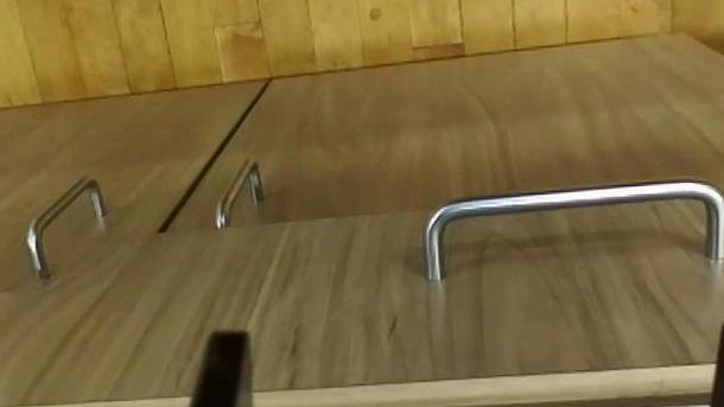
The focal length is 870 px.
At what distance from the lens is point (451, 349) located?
280 mm

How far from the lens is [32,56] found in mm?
1066

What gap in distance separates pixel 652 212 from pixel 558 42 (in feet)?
2.29

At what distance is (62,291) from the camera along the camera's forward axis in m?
0.36

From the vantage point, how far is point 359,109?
784 millimetres

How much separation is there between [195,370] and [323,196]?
29.4cm

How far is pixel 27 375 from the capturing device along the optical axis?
0.963 ft

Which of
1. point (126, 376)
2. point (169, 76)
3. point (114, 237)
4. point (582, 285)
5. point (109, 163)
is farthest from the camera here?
point (169, 76)

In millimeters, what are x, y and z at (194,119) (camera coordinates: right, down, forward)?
(-161, -80, 827)

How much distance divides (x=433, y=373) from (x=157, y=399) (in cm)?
8.8

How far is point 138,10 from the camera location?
104.1 centimetres

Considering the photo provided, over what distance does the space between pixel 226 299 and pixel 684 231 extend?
0.18m

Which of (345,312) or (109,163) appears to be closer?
(345,312)

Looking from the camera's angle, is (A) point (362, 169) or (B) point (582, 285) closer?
(B) point (582, 285)

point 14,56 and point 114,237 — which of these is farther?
point 14,56

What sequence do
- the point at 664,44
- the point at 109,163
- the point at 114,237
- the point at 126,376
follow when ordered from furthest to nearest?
the point at 664,44 > the point at 109,163 > the point at 114,237 > the point at 126,376

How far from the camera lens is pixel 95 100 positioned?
982mm

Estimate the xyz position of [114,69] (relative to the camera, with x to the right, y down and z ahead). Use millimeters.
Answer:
(-305, -164, 1066)

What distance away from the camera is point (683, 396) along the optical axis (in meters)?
0.26

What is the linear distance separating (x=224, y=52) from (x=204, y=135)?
31.9 centimetres

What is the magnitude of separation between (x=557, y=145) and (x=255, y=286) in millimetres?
333

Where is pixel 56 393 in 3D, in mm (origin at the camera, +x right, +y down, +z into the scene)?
(-102, 63, 281)

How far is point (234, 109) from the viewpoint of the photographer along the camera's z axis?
83.9 centimetres
